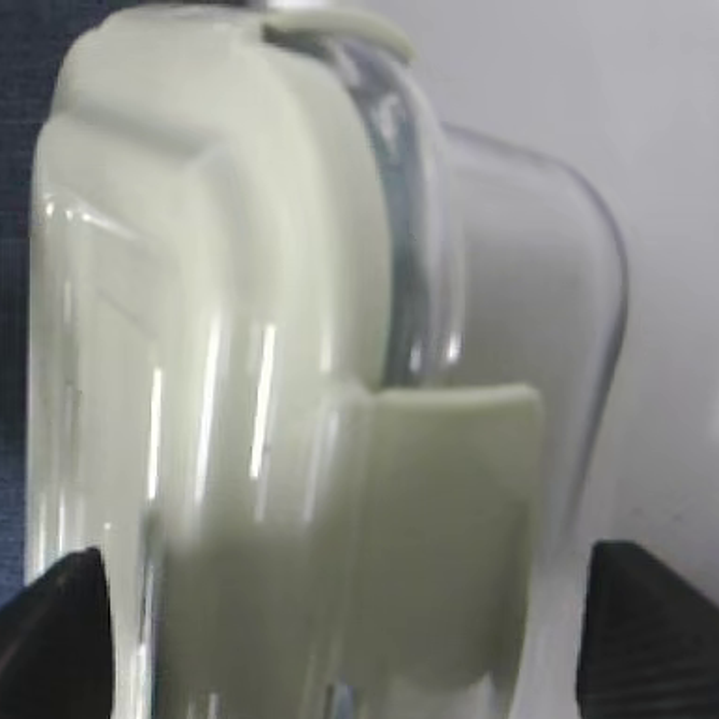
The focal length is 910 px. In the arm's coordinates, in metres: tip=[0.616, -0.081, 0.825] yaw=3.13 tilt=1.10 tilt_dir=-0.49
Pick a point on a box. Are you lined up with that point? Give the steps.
Box: at (236, 370)
Where the gripper would land, going straight down: (344, 604)
Offset right in the picture ~ 0.014 m, ignoring height (the point only appears left of the landing spot because of the viewpoint)
Offset up in the picture ~ 0.030 m
Picture right, in the arm's axes = (cos(yaw), sin(yaw)) = (cos(3.13), sin(3.13)) = (-1.000, 0.012)
Picture up, in the arm's axes = (-sin(yaw), cos(yaw)) = (-0.012, -1.000)
Move = offset right * picture right + offset up * picture up = 0.014 * (-1.000, 0.012) + 0.030 * (-0.012, -1.000) = (-0.014, -0.030) m
Target = tip + move = (0.616, -0.081) + (-0.014, -0.030) = (0.602, -0.111) m
Distance to move = sqrt((-0.014)**2 + (-0.030)**2) = 0.033 m
Lined up (within 0.02 m)? 0.033 >= 0.02, so no
